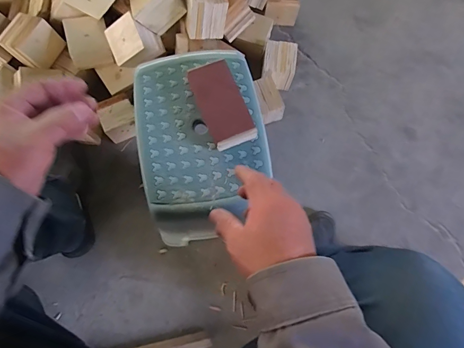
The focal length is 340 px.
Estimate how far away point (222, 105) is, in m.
0.564
